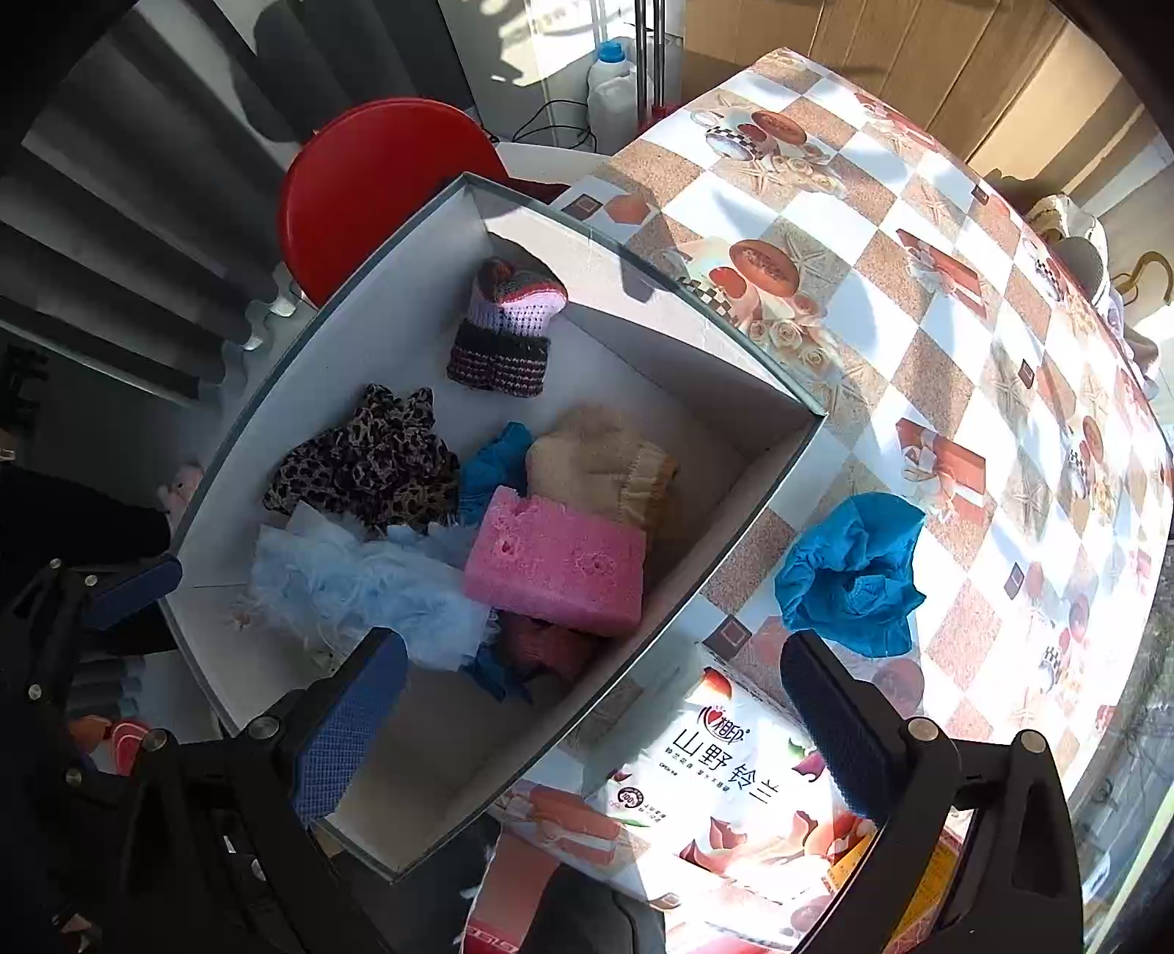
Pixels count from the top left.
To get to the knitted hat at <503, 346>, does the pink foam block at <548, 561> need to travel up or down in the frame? up
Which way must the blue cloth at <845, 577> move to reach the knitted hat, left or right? left
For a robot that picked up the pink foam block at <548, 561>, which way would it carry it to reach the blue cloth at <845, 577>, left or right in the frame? right
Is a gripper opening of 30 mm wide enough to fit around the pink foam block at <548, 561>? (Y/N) N
